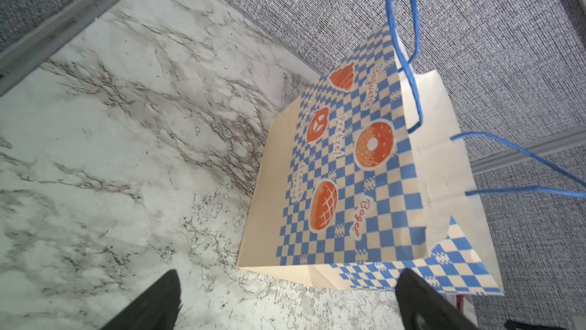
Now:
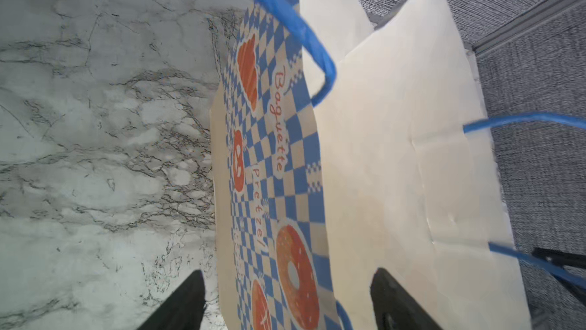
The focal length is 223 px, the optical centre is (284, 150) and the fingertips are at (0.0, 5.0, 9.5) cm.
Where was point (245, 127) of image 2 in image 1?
[336, 101]
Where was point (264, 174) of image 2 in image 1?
[350, 115]
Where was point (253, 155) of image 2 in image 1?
[341, 111]
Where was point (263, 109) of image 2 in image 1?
[358, 85]
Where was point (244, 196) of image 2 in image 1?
[323, 137]
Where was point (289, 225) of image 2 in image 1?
[373, 123]
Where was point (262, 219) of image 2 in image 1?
[341, 140]
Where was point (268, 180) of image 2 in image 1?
[354, 116]
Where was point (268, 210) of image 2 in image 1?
[350, 131]
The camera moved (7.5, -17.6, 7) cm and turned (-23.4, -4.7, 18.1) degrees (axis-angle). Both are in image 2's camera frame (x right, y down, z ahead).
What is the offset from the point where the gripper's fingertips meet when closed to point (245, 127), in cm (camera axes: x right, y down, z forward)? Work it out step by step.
Match in image 1: (336, 101)
Lens distortion: small
Without the rotation = (336, 101) rotated by (23.4, 4.7, -18.1) degrees = (330, -34)
Parallax in y = -34 − 127 = -161 px
Pixels from centre = -34 − 150 = -184 px
Depth = (focal length × move down − pixels from centre × move ahead) ÷ parallax = (223 × (-17.6) − (-184) × 7) ÷ (-161) = (-3924.8 − (-1288)) ÷ (-161) = -2636.8 ÷ (-161) = 16.4 cm
Right of the camera = (x − centre x) × depth ÷ focal length = (245 − 284) × 16.4 ÷ 223 = -2.9 cm
Down from the camera = (y − centre y) × depth ÷ focal length = (127 − 150) × 16.4 ÷ 223 = -1.7 cm
Offset = (right, down, depth) − fingertips = (-2.9, -1.7, 16.4) − (0.0, 5.0, 9.5) = (-2.9, -6.7, 6.9) cm
If I closed now, would that point be between the fingertips? no
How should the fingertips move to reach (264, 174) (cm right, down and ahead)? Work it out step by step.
Match in image 1: (350, 115)
Lens distortion: small
Without the rotation = (350, 115) rotated by (23.4, 4.7, -18.1) degrees = (351, -21)
Parallax in y = -21 − 174 = -195 px
Pixels from centre = -21 − 150 = -171 px
Depth = (focal length × move down − pixels from centre × move ahead) ÷ parallax = (223 × (-17.6) − (-171) × 7) ÷ (-195) = (-3924.8 − (-1197)) ÷ (-195) = -2727.8 ÷ (-195) = 14.0 cm
Right of the camera = (x − centre x) × depth ÷ focal length = (264 − 284) × 14.0 ÷ 223 = -1.3 cm
Down from the camera = (y − centre y) × depth ÷ focal length = (174 − 150) × 14.0 ÷ 223 = 1.5 cm
Offset = (right, down, depth) − fingertips = (-1.3, 1.5, 14.0) − (0.0, 5.0, 9.5) = (-1.3, -3.5, 4.5) cm
If I closed now, would that point be between the fingertips? no
